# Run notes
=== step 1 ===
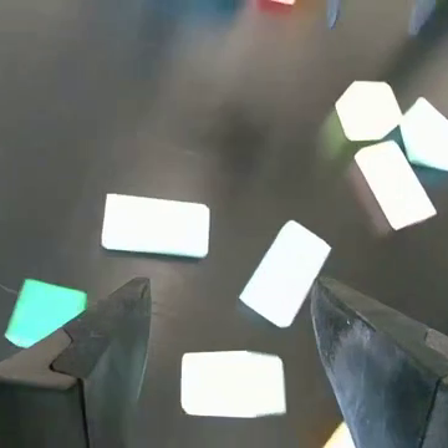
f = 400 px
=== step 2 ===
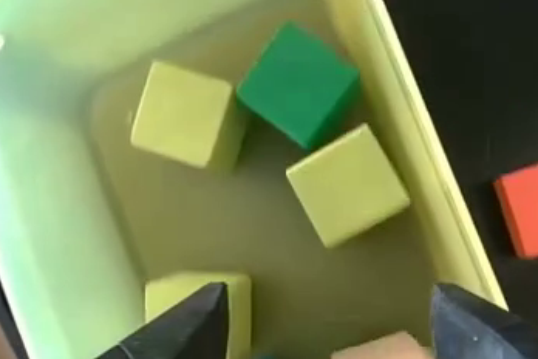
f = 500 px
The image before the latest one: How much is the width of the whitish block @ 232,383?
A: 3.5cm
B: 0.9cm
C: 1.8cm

A

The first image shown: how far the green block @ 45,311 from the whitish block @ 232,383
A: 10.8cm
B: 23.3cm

A

